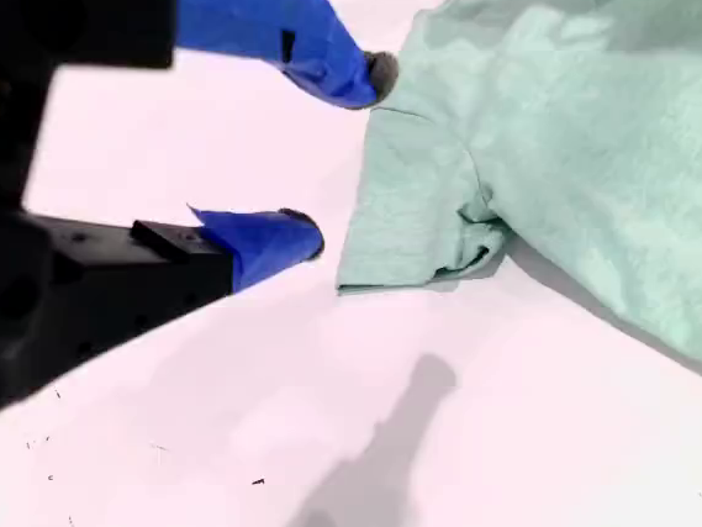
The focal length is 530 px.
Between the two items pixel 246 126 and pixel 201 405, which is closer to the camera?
pixel 201 405

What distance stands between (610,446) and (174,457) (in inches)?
6.72

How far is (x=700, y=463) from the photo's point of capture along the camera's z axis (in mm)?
121

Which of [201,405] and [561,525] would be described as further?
[201,405]

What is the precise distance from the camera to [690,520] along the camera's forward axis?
4.65 inches

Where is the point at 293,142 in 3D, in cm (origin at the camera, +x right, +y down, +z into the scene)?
(-3.1, -7.3, 29.0)

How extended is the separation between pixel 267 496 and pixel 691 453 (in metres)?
0.133

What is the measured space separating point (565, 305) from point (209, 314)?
0.558 feet

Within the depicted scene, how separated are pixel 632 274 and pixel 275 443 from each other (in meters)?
0.137

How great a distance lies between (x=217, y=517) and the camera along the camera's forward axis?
0.651 ft

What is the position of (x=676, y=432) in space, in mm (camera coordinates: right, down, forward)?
(77, 44, 127)

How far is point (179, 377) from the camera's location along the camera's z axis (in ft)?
0.829

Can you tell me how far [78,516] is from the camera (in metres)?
0.246

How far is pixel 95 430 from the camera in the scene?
0.271m

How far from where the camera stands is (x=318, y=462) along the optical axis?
0.602ft

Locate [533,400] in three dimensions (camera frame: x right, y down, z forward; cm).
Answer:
(5.2, 4.3, 15.0)

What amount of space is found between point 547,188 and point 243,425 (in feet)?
0.489

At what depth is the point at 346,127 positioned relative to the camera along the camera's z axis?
0.268 metres

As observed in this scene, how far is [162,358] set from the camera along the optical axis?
26.7 cm

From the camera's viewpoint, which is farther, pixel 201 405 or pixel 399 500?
pixel 201 405

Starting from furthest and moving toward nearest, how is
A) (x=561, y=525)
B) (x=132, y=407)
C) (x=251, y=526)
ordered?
(x=132, y=407) > (x=251, y=526) > (x=561, y=525)

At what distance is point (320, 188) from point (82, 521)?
19.3 centimetres

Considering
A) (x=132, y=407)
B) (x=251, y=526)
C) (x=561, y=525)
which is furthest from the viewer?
(x=132, y=407)
